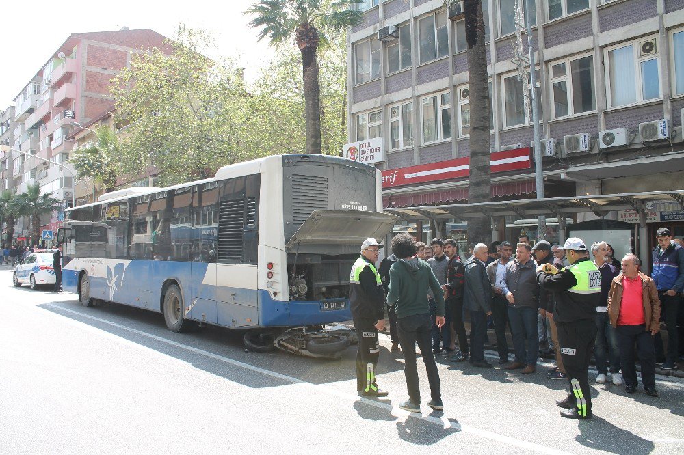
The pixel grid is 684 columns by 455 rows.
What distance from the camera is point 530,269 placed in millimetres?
7676

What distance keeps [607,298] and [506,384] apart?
1.77 metres

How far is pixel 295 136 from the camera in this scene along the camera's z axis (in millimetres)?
32781

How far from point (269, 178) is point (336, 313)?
2.49 meters

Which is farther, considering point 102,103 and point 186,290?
point 102,103

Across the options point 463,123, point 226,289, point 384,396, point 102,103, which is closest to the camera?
point 384,396

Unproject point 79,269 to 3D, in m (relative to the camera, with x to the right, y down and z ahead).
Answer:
(-7.51, 1.20, 15.70)

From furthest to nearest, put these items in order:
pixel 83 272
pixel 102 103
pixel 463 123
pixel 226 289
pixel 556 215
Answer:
1. pixel 102 103
2. pixel 463 123
3. pixel 83 272
4. pixel 556 215
5. pixel 226 289

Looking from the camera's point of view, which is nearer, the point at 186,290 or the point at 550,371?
the point at 550,371

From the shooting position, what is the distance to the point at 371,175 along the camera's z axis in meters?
10.4

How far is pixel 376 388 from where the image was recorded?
253 inches

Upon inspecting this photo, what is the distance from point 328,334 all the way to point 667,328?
497 centimetres

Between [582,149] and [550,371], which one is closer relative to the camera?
[550,371]

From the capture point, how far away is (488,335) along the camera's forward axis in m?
10.7

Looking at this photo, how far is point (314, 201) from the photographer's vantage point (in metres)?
9.21

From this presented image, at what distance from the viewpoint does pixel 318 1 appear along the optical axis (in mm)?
18297

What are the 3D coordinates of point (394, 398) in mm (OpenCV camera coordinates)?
(606, 1985, 6371)

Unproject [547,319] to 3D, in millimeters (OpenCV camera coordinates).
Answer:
(3212, 1437, 8594)

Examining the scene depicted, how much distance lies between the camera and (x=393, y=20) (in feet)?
73.9

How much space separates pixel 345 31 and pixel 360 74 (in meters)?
6.93

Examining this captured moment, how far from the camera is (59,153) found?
55562mm

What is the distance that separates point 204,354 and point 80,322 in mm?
4963

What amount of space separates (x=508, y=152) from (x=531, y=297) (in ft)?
35.1
